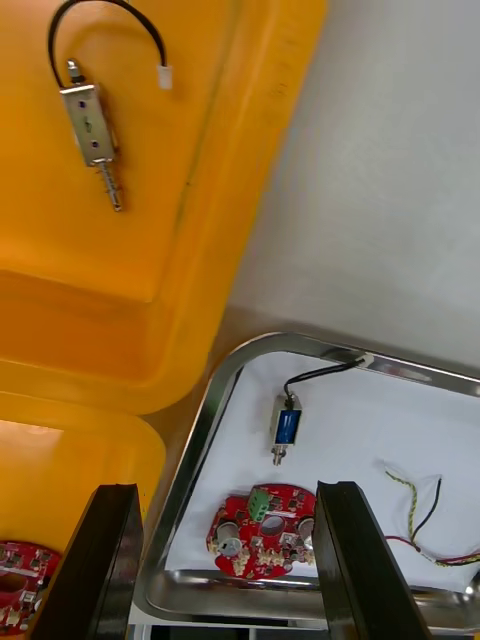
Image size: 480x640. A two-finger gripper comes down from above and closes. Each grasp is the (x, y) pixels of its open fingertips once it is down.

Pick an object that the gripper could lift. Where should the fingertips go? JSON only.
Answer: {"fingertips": [[57, 149], [141, 133]]}

